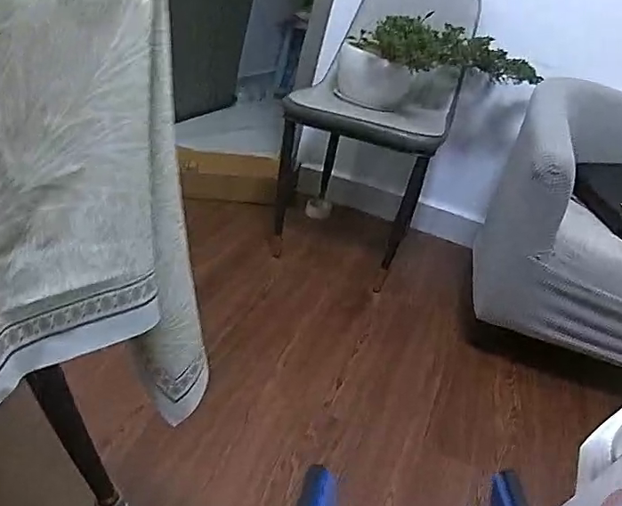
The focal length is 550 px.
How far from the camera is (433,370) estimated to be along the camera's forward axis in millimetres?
1163

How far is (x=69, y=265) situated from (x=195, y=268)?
100.7cm

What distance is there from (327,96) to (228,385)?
0.788m

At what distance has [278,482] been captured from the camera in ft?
2.773

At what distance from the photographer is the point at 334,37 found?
1.689 meters

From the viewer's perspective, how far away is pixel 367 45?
1.306 m

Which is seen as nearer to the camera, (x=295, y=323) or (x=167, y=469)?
(x=167, y=469)

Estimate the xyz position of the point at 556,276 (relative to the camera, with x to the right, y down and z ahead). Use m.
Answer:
(0.514, 0.040, 1.070)

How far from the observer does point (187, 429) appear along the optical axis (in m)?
0.914

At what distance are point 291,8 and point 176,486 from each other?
2.925 meters

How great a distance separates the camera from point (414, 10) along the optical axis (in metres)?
1.472

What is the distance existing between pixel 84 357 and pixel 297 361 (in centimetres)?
44.8

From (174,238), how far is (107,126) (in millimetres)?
134

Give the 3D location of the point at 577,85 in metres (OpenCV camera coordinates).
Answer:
(0.698, -0.484, 1.326)

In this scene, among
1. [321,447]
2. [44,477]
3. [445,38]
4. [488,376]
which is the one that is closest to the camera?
[44,477]

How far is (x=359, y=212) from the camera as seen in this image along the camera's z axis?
1.834m

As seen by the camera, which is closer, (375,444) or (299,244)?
(375,444)

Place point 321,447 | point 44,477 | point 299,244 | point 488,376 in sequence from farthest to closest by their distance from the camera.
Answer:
point 299,244 → point 488,376 → point 321,447 → point 44,477

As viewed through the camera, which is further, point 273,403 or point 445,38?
point 445,38

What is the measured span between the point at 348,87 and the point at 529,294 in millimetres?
696

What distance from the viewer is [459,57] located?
1.365 metres

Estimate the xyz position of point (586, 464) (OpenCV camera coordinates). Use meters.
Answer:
(0.266, 0.202, 0.454)

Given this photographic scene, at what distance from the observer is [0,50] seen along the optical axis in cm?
26.5
